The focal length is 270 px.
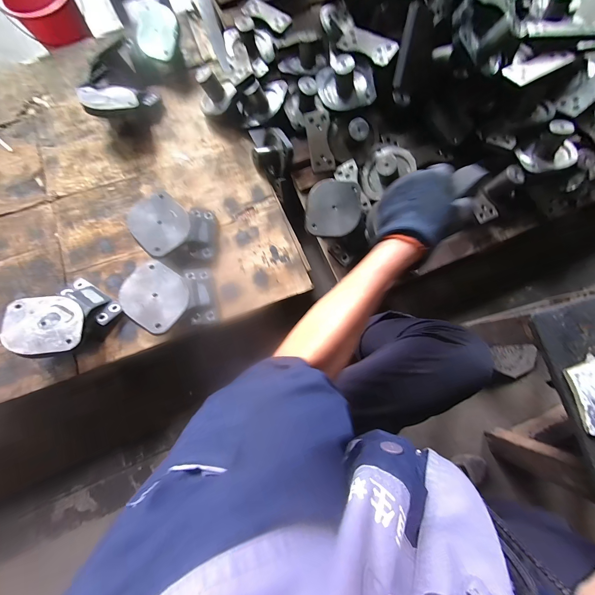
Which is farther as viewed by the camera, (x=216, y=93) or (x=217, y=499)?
(x=216, y=93)

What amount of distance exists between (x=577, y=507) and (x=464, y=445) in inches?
10.13

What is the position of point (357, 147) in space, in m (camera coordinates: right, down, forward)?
(0.171, -0.427, 0.765)

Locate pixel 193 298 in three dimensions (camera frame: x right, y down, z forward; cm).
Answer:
(-24.9, 0.3, 64.2)

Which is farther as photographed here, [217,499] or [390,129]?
[390,129]

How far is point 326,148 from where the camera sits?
726 millimetres

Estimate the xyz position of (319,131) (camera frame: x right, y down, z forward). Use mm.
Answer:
(58, -445, 717)

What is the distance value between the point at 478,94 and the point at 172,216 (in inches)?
33.49

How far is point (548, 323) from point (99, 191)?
1122 millimetres

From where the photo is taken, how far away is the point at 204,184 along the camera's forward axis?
774mm

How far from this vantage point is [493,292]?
85.8 centimetres

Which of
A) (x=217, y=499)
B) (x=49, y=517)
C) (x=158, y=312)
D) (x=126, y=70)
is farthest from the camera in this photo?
(x=126, y=70)

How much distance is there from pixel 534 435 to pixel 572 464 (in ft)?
0.62

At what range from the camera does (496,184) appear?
742 mm

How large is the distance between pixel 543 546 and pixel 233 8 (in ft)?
4.98

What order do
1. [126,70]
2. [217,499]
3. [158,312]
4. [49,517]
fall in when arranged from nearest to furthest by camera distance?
1. [217,499]
2. [158,312]
3. [49,517]
4. [126,70]

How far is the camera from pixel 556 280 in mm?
858

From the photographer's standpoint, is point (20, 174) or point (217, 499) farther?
point (20, 174)

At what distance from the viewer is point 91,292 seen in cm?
65.2

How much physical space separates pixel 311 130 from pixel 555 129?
60.9 cm

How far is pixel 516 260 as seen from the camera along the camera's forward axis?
835 millimetres

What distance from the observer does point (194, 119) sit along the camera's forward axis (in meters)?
0.84

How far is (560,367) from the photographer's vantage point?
0.49m
